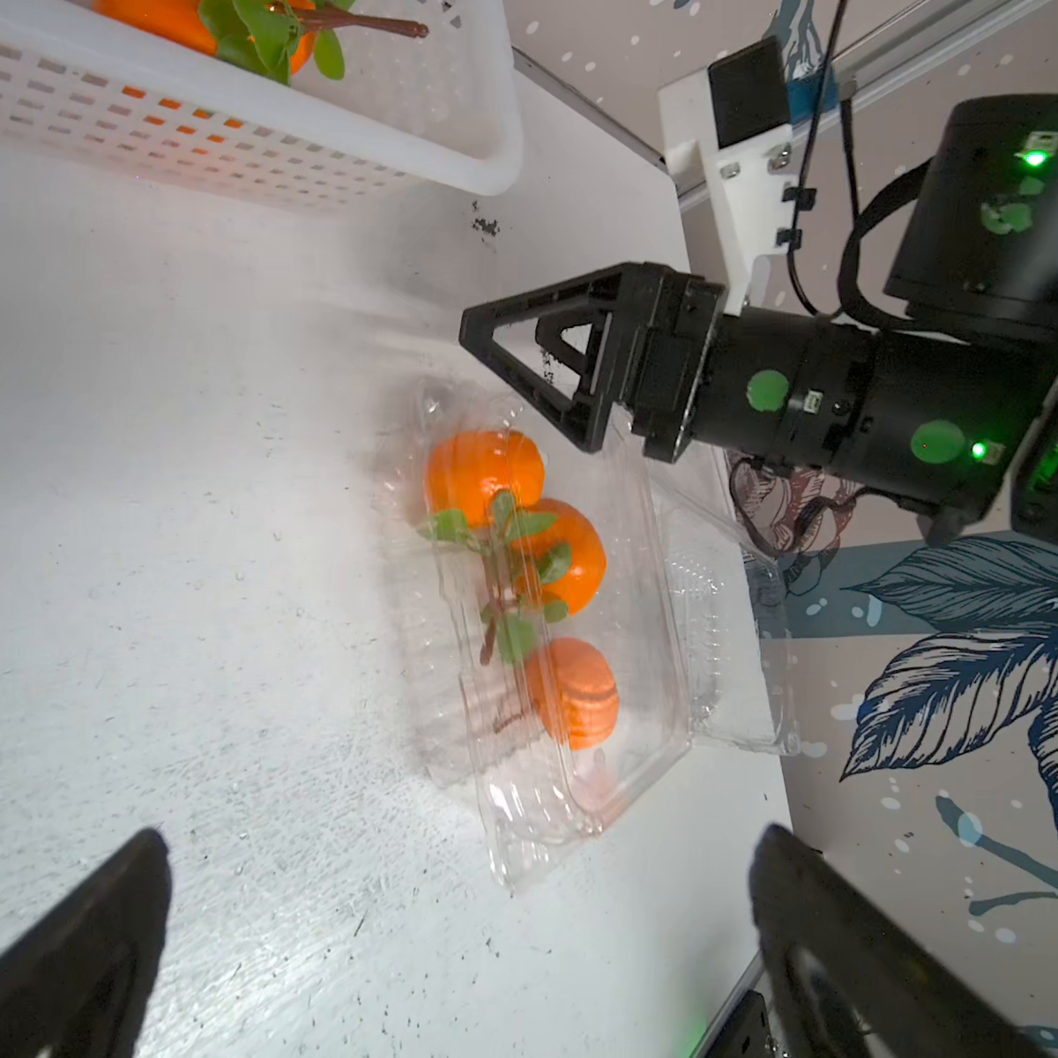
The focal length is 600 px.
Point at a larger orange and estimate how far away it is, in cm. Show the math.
Pixel: (488, 460)
Opposite edges: (426, 480), (544, 477)
Span in the image = sqrt((544 - 426)^2 + (480 - 477)^2) = 118 px
Real span ≈ 6.3 cm
Distance = focal length * real span / span in the image = 600 * 6.3 / 118 = 32.0 cm
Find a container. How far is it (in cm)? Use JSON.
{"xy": [40, 90], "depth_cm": 17.7}
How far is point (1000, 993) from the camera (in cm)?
54.2
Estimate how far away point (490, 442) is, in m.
0.310
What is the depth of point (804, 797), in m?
0.651
